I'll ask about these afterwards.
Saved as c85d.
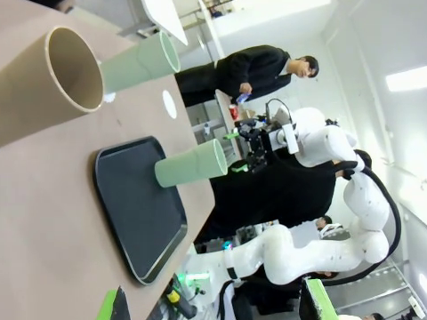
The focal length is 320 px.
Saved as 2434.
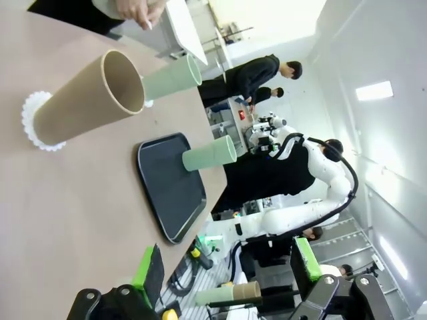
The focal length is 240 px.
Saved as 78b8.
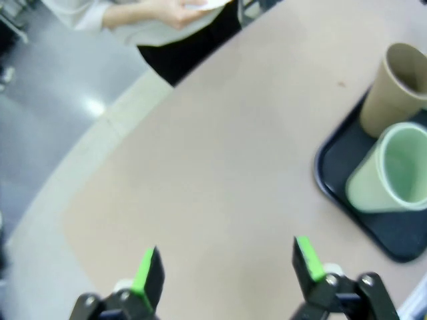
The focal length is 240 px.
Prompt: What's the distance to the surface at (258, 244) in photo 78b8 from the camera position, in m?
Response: 0.4

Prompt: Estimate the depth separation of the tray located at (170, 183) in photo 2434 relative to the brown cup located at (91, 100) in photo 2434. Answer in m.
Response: 0.4

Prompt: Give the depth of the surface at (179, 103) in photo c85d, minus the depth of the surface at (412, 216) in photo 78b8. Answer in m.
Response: 0.9

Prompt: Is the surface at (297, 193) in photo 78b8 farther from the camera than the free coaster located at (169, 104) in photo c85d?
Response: No.

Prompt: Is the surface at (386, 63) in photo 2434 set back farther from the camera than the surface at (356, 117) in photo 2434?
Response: No.

